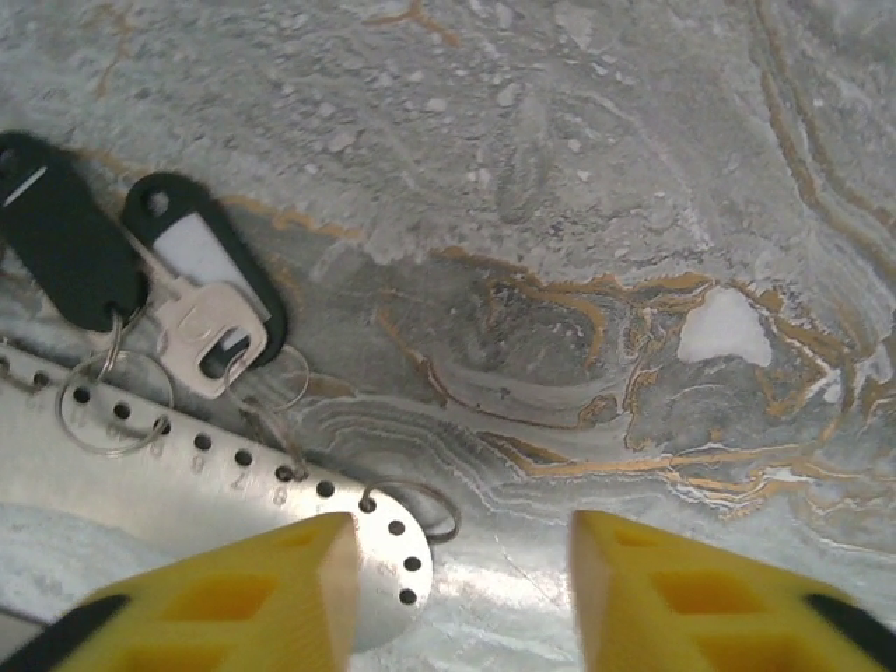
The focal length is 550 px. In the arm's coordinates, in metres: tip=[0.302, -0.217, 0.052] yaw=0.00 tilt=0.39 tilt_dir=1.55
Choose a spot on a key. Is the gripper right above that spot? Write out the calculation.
Key: pixel (198, 315)
Spot straight below the gripper: (461, 478)
Error right in the image ≈ -0.061 m
Error up in the image ≈ 0.038 m
Image right, in the arm's axes = (cos(yaw), sin(yaw)) = (cos(0.00), sin(0.00)) = (1.000, 0.000)
Image up, in the arm's axes = (-sin(yaw), cos(yaw)) = (0.000, 1.000)
Move = error right × image right + error up × image up = -0.061 × (1.000, 0.000) + 0.038 × (0.000, 1.000) = (-0.061, 0.038) m
New position = tip + move = (0.302, -0.217) + (-0.061, 0.038) = (0.241, -0.179) m
Distance to move = √((-0.061)² + 0.038²) = 0.072 m
Lined up (within 0.02 m)? 0.072 ≥ 0.02, so no
